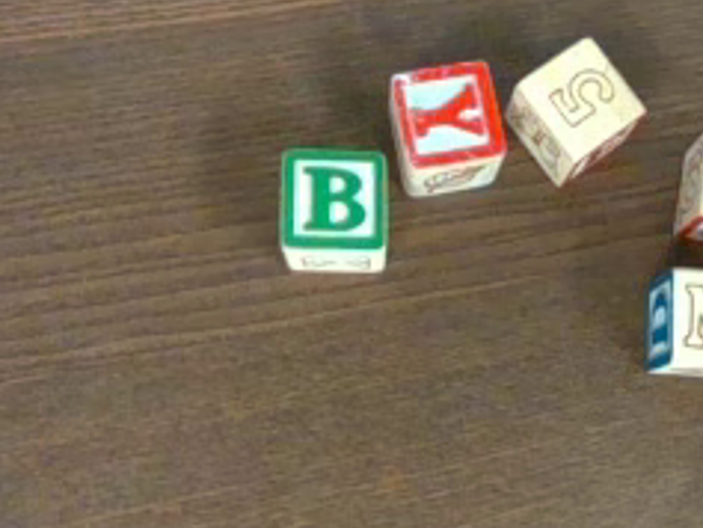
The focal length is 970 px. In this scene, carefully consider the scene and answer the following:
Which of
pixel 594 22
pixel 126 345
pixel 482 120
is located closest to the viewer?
pixel 482 120

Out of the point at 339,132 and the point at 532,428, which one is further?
the point at 339,132

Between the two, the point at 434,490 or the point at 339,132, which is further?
the point at 339,132

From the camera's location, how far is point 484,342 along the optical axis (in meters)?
0.311

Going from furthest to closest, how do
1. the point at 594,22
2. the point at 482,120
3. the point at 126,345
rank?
the point at 594,22
the point at 126,345
the point at 482,120

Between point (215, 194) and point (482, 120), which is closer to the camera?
point (482, 120)

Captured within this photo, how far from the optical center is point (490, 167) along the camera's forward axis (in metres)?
0.304

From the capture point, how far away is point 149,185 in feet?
1.067

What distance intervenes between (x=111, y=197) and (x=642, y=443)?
18.6cm

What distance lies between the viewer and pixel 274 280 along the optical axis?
0.317 metres

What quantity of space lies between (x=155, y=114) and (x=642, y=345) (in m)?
0.174

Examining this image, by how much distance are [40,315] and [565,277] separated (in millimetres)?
163

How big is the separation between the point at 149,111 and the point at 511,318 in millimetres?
133

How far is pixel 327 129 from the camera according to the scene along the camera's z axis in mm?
328

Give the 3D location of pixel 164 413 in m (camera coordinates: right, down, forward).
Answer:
(-0.055, 0.046, 0.309)

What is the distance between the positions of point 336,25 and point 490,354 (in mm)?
122

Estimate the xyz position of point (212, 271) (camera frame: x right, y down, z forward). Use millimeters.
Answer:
(-42, 3, 319)

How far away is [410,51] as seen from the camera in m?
0.334

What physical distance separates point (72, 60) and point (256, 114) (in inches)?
2.32

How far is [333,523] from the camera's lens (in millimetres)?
300

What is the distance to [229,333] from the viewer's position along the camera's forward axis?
31.4cm

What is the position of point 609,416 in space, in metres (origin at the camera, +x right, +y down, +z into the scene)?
(0.084, 0.050, 0.304)

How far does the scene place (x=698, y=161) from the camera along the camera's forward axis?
0.983 feet
